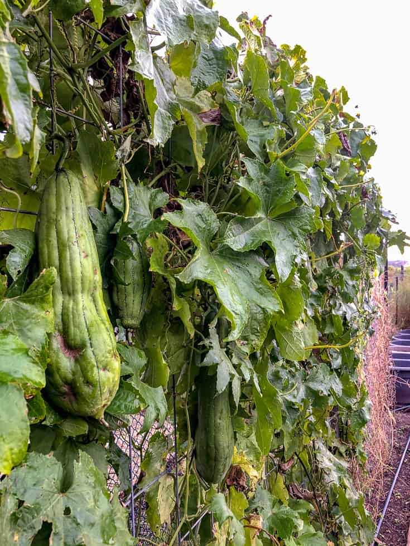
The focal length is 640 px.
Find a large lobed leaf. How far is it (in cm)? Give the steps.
Pixel: (226, 272)
Edges: (178, 199), (266, 332)
Size in pixels = sqrt((266 - 178)**2 + (332 - 199)**2) = 159 px
Real size ~ 25.8 cm
Depth = focal length * real size / size in pixels = 640 * 25.8 / 159 = 103.8 cm
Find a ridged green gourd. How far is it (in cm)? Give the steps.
Pixel: (76, 302)
Edges: (59, 170), (89, 416)
Size in pixels = sqrt((89 - 59)**2 + (416 - 170)**2) = 248 px
Real size ~ 32.6 cm
Depth = focal length * real size / size in pixels = 640 * 32.6 / 248 = 84.1 cm
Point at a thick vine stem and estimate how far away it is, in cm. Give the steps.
Pixel: (308, 127)
Edges: (279, 159), (335, 92)
Size in pixels = sqrt((335 - 279)**2 + (159 - 92)**2) = 87 px
Real size ~ 16.4 cm
Depth = focal length * real size / size in pixels = 640 * 16.4 / 87 = 120.6 cm
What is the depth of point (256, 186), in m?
1.112
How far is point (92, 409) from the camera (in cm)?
82.9
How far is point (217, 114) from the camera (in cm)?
112.9
